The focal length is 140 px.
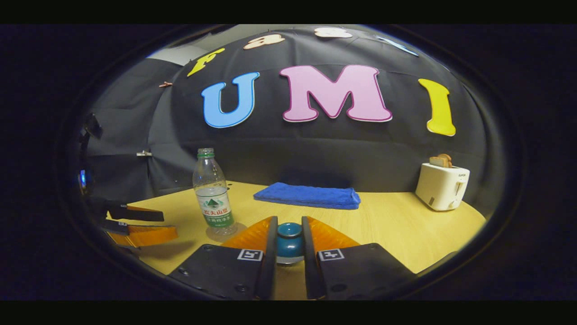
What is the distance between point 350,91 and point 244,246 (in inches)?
20.16

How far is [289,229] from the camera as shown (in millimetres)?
122

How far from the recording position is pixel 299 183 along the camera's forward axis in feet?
1.81

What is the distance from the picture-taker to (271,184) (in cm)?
56.3

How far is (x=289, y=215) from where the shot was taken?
0.35m

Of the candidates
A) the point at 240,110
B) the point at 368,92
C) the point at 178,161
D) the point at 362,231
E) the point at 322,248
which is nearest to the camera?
the point at 322,248

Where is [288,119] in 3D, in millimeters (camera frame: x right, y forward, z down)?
(0, 452, -215)

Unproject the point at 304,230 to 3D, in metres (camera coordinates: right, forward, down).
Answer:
(0.015, 0.112, 0.058)

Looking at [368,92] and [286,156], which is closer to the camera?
[368,92]

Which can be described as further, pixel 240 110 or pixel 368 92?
pixel 240 110

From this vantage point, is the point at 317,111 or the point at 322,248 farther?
the point at 317,111

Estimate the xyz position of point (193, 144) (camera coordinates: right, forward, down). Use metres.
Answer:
(-0.533, 0.602, -0.185)

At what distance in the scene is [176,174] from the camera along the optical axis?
584 mm

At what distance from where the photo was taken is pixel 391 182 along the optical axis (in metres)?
0.41

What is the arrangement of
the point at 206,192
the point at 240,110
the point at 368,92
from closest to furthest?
1. the point at 206,192
2. the point at 368,92
3. the point at 240,110

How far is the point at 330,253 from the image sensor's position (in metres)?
0.07

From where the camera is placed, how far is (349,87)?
1.087ft

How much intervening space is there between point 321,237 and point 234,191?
0.51 metres

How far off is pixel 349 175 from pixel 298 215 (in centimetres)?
26.1

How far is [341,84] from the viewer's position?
33.5cm

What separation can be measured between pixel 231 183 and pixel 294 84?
585mm

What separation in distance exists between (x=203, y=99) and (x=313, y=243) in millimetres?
800

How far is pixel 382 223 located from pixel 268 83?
63.7 centimetres
